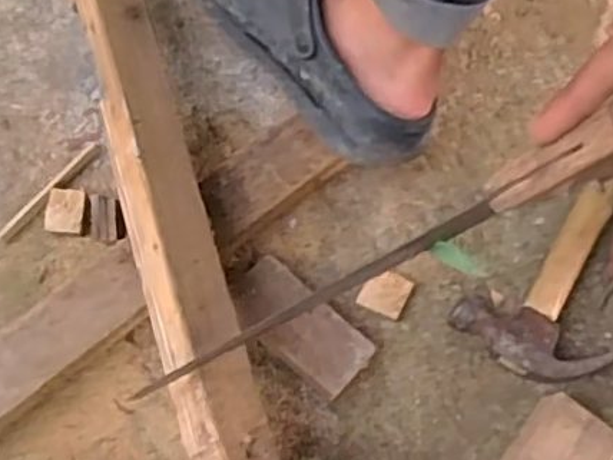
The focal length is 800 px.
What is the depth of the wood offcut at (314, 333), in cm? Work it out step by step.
Edges: (238, 277), (353, 381)
Physical span ≈ 12.3 cm
Span in the image = √((353 - 238)² + (381 - 277)²) = 155 px
Depth = focal length · physical span / span in the image = 800 · 12.3 / 155 = 63.5 cm
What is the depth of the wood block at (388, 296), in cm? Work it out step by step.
Edges: (363, 285), (405, 306)
Physical span ≈ 3.9 cm
Span in the image = √((405 - 363)² + (306 - 285)²) = 47 px
Depth = focal length · physical span / span in the image = 800 · 3.9 / 47 = 66.4 cm
